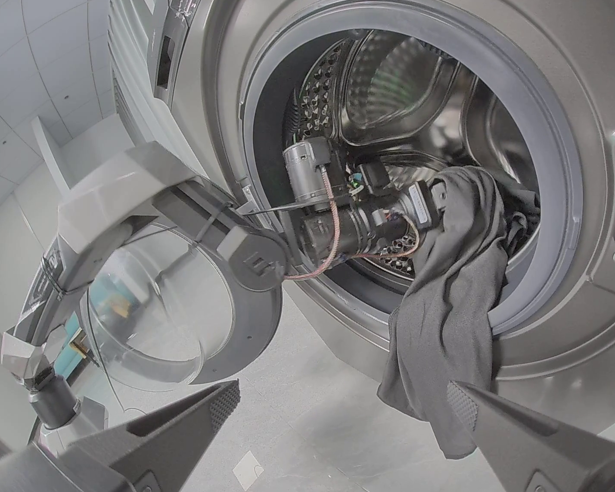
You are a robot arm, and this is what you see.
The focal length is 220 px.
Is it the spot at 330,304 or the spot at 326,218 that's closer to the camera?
The spot at 326,218
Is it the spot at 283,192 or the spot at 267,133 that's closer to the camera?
The spot at 267,133
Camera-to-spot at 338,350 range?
About 0.537 m
